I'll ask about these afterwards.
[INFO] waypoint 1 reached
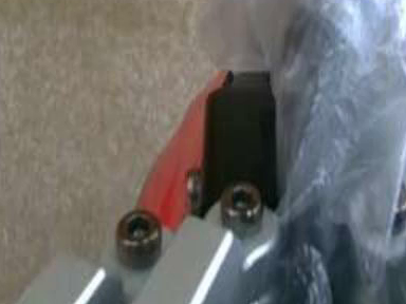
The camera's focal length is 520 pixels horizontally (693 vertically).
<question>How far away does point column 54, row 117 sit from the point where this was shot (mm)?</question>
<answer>495 mm.</answer>
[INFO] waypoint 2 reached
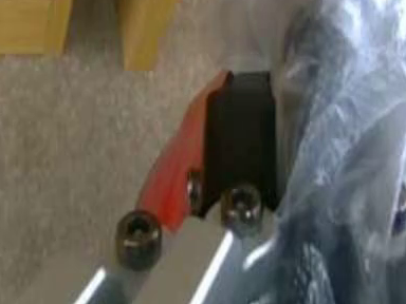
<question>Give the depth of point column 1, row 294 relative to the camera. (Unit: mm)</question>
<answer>408 mm.</answer>
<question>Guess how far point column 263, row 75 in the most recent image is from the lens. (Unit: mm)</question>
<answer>124 mm.</answer>
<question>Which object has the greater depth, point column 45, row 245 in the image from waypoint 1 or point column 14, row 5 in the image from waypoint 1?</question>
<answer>Point column 14, row 5 in the image from waypoint 1.</answer>
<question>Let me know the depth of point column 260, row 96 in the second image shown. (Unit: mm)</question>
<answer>117 mm.</answer>
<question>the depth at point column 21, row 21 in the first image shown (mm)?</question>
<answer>520 mm.</answer>
